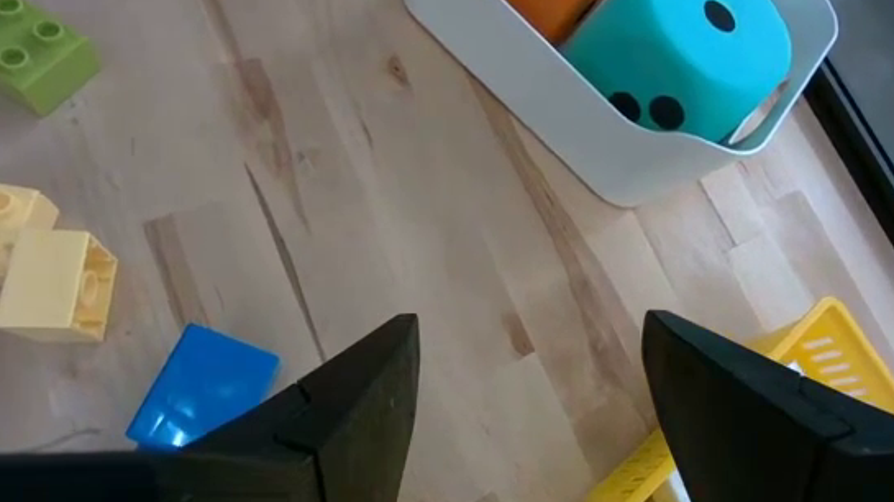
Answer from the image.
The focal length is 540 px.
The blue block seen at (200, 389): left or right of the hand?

left

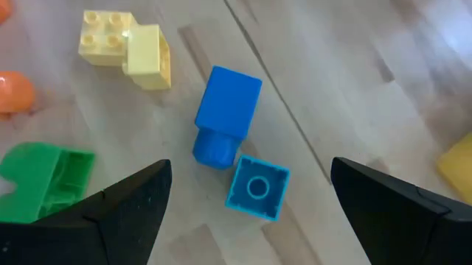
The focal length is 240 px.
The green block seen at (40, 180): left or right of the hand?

left

